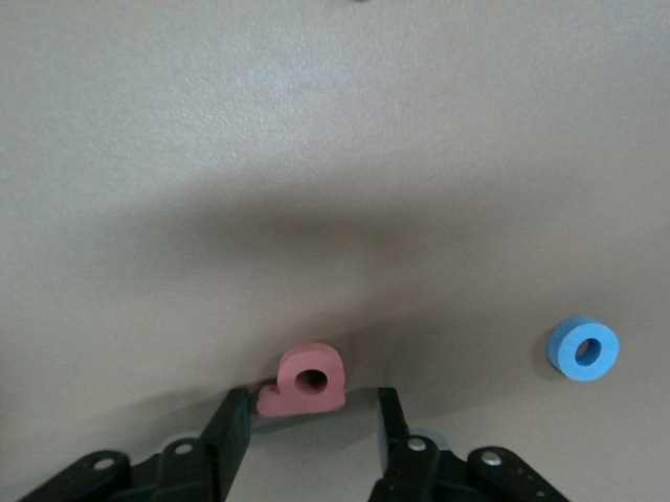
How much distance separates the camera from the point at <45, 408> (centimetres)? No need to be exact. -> 15 cm, roughly.
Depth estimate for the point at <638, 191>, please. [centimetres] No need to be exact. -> It's roughly 15 cm from the lens.
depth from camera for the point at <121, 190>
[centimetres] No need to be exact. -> The depth is 13 cm.
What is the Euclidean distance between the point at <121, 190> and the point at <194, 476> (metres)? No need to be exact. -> My estimate is 0.09 m.
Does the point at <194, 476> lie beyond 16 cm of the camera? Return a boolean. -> False
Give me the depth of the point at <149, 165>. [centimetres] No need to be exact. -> Maybe 13 cm.
